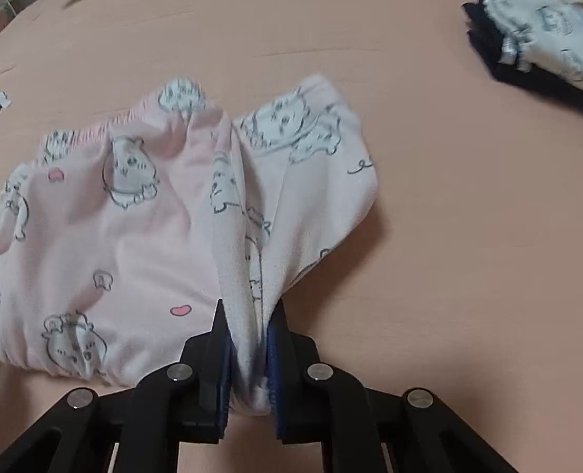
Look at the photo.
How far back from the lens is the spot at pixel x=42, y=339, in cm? 11.3 cm
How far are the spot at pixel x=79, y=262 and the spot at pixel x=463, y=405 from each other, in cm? 20.1 cm
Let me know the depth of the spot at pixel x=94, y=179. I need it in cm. 14.3 cm
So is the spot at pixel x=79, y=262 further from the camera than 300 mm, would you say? No
